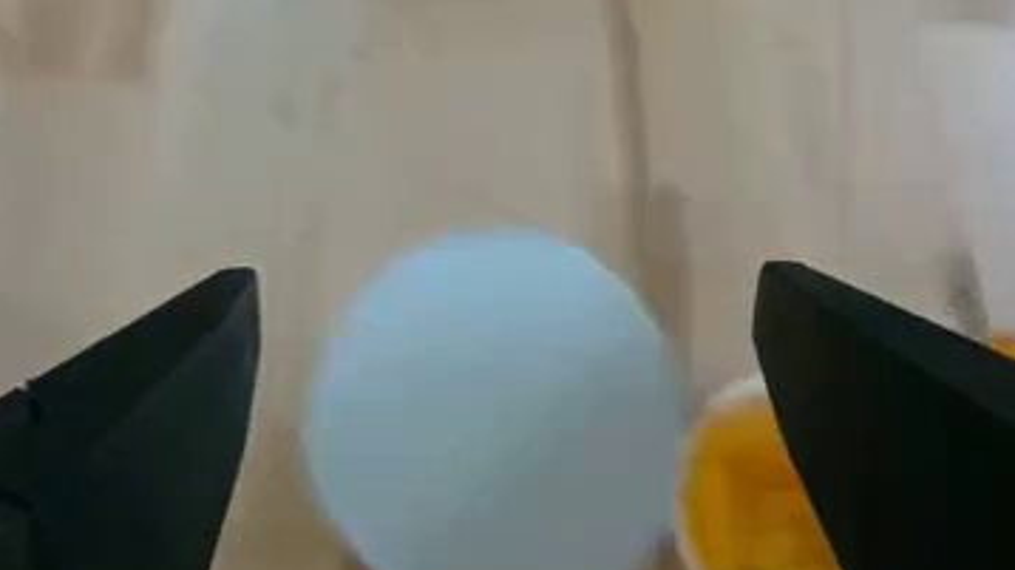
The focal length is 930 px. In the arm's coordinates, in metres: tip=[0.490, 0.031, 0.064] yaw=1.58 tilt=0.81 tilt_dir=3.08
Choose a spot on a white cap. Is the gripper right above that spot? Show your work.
White cap: pixel (497, 418)
Going straight down, the gripper lands at: (522, 345)
Offset right in the picture ≈ -0.003 m
Offset up in the picture ≈ -0.009 m
Picture right, in the arm's axes = (cos(yaw), sin(yaw)) = (cos(1.58), sin(1.58)) = (-0.009, 1.000)
Picture up, in the arm's axes = (-sin(yaw), cos(yaw)) = (-1.000, -0.009)
Move = offset right × picture right + offset up × picture up = -0.003 × (-0.009, 1.000) + (-0.009) × (-1.000, -0.009) = (0.009, -0.003) m
Target = tip + move = (0.490, 0.031) + (0.009, -0.003) = (0.499, 0.028) m
Length of the move = √(0.009² + (-0.003)²) = 0.009 m
Lined up (within 0.02 m)? 0.009 < 0.02, so yes
